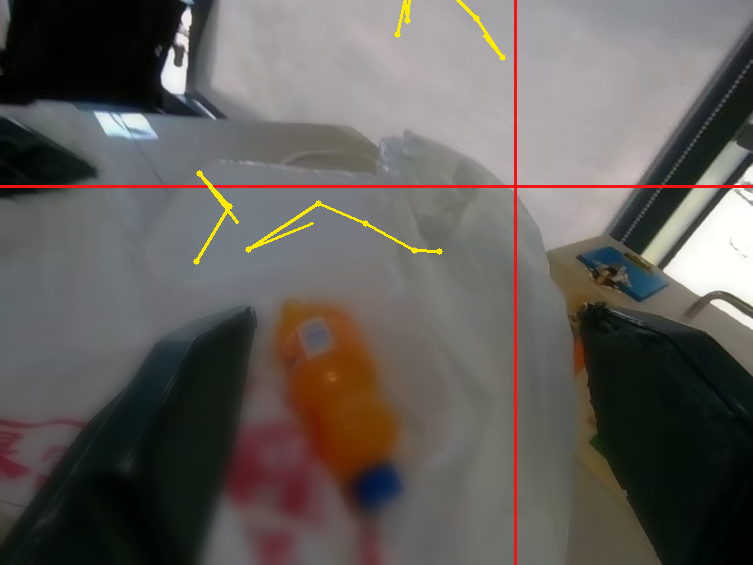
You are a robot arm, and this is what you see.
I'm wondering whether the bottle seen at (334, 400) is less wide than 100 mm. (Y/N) Y
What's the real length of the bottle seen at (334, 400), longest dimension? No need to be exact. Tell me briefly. Roughly 129 mm.
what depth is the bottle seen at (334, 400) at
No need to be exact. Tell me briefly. It's roughly 259 mm from the lens.
